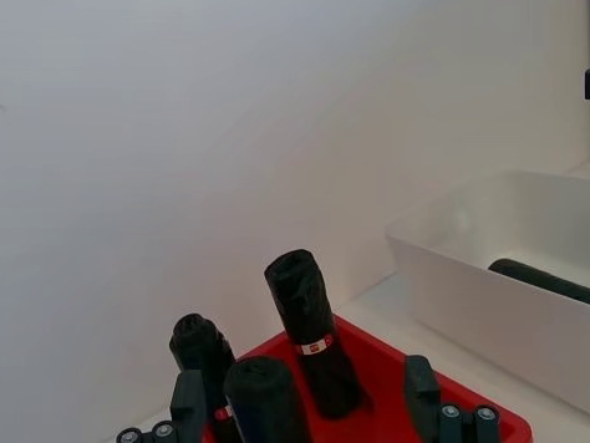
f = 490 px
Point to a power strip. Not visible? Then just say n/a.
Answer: n/a
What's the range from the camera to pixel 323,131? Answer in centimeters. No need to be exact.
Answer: about 58 centimetres
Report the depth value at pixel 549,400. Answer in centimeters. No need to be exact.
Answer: about 41 centimetres
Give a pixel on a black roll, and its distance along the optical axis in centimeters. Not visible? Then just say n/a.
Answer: 268,419, 28 centimetres
